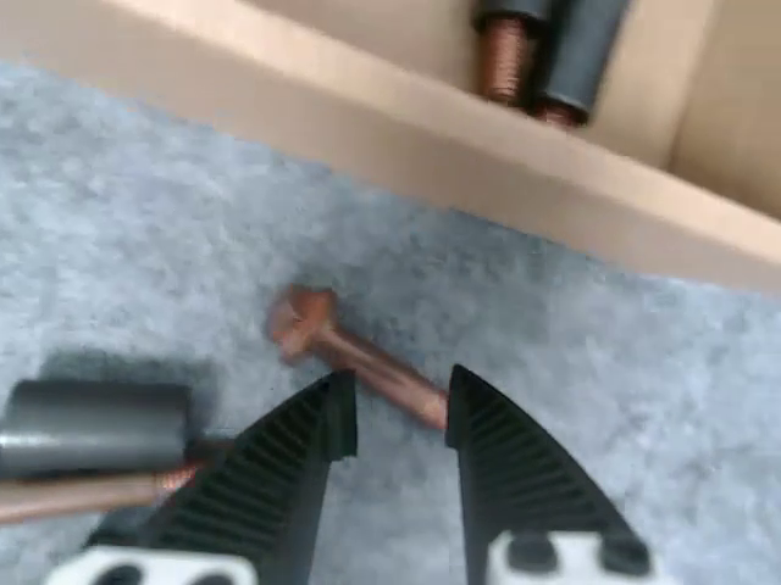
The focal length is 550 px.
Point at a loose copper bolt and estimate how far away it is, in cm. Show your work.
Position in the image: (331, 343)
Edge pixels: (270, 308), (432, 382)
Apparent span = √((432 - 270)² + (382 - 308)²) = 178 px
Physical span ≈ 4.5 cm
Distance = focal length × physical span / apparent span = 550 × 4.5 / 178 = 13.9 cm
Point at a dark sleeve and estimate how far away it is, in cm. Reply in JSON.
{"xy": [99, 424], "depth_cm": 11.3}
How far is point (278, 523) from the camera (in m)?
0.09
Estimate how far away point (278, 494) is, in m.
0.09
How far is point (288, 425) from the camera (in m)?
0.11
